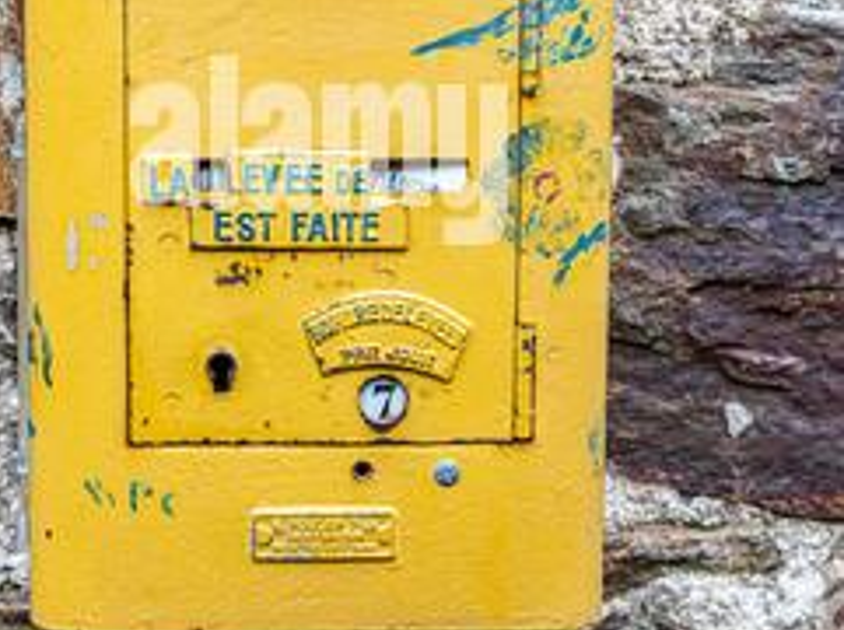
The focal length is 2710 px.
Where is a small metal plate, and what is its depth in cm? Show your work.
Pixel: (323, 533)
Opposite edges: (250, 537), (397, 533)
Size in the image = √((397 - 250)² + (537 - 533)²) = 147 px
True size ≈ 6.4 cm
Depth = focal length · true size / size in the image = 2710 · 6.4 / 147 = 118.0 cm
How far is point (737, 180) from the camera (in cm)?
134.4
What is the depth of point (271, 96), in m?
1.160
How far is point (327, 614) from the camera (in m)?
1.187
